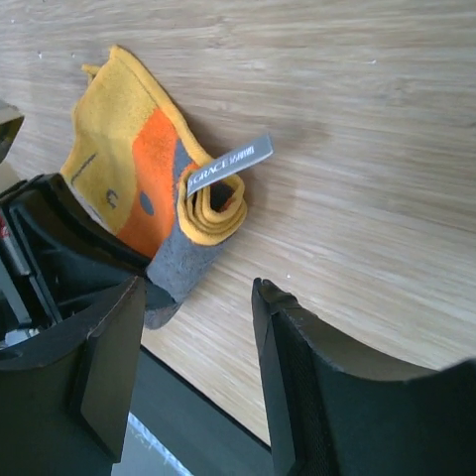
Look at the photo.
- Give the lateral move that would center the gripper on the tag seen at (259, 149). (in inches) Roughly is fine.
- Right 1 in.
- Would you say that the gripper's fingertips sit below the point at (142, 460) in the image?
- No.
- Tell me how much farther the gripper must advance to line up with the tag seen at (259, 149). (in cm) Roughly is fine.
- Approximately 7 cm.
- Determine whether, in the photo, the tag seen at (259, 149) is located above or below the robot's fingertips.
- Above.
